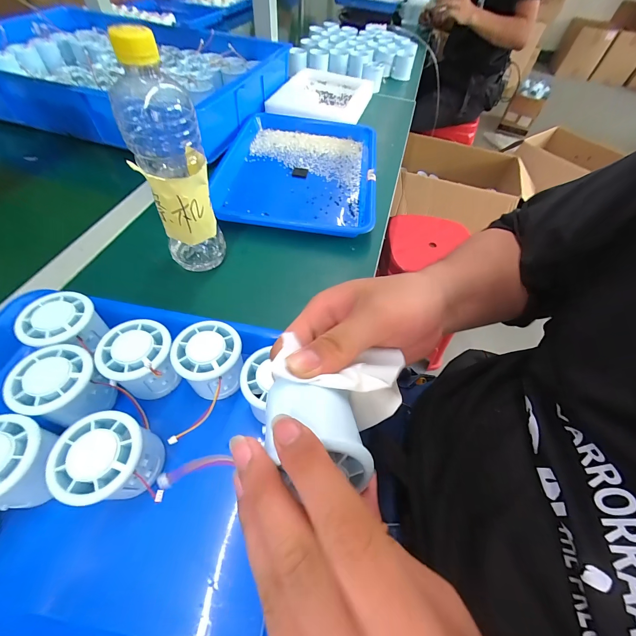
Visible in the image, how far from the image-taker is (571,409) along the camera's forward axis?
0.206 m

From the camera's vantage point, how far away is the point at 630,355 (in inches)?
7.23

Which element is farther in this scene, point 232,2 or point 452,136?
point 452,136

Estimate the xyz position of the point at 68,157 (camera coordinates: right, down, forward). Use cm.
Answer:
(-49.8, -32.1, 59.3)

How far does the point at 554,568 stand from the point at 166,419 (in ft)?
1.046

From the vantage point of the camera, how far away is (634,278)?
0.643 feet

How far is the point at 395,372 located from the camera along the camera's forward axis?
0.176 m

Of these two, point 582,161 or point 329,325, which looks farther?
point 582,161

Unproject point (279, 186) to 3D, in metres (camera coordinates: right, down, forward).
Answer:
(-0.064, -0.221, 0.499)

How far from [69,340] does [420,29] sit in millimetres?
1842

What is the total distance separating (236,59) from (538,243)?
2.403ft

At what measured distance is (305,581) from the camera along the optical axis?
0.104 m

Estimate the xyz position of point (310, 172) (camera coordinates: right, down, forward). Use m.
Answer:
(-0.014, -0.258, 0.526)

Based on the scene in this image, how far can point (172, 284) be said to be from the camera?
0.376m

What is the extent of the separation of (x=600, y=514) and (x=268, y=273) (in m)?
0.381

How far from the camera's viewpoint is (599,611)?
179 mm

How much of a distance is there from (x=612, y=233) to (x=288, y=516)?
0.896 ft

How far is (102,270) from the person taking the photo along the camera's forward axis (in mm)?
372

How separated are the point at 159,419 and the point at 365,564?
0.236 metres

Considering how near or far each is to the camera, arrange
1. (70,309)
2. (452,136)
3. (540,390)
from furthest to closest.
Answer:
1. (452,136)
2. (70,309)
3. (540,390)

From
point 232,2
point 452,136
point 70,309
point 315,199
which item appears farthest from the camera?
point 452,136

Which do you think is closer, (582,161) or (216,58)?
(216,58)

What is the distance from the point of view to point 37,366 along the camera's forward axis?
233 millimetres
